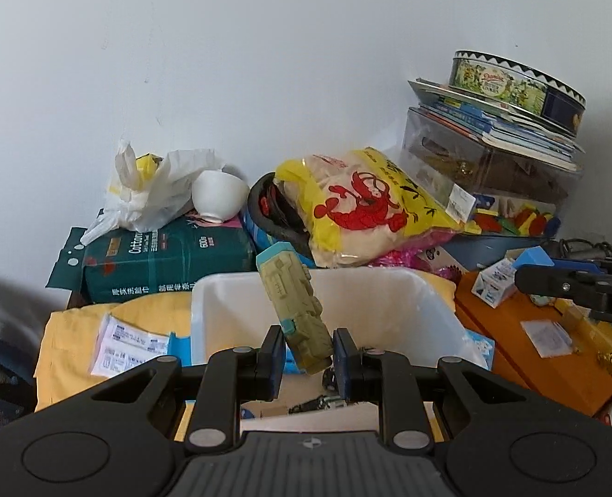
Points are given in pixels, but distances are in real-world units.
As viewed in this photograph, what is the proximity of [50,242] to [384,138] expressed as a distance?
2.316ft

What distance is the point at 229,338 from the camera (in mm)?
379

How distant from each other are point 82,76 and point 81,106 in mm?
52

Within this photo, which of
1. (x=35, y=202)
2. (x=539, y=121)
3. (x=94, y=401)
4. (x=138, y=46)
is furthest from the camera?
(x=35, y=202)

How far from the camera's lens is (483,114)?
418 millimetres

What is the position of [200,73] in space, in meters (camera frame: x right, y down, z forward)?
(-0.174, -0.291, 0.502)

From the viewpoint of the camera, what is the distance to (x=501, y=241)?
52.8 cm

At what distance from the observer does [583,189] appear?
0.510 m

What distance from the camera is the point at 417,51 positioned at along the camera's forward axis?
568 millimetres

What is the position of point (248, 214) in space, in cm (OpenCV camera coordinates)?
(-9.1, -5.5, 54.7)

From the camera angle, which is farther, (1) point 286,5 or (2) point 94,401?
(1) point 286,5

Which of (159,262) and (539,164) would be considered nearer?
(159,262)

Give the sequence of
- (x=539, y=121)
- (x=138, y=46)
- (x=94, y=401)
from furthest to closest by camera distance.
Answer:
(x=138, y=46) > (x=539, y=121) > (x=94, y=401)

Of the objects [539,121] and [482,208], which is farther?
[482,208]

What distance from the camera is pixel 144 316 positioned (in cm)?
40.3

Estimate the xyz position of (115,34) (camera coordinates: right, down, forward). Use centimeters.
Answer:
(-31.6, -35.8, 42.6)

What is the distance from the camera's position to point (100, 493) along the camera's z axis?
3.8 centimetres

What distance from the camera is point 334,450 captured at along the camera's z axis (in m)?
0.056

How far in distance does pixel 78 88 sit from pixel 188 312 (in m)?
0.421

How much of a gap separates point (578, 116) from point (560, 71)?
46.3 cm

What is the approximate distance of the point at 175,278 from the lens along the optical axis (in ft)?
1.508

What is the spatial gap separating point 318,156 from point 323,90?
0.458 feet

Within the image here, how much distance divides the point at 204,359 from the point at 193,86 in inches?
17.70
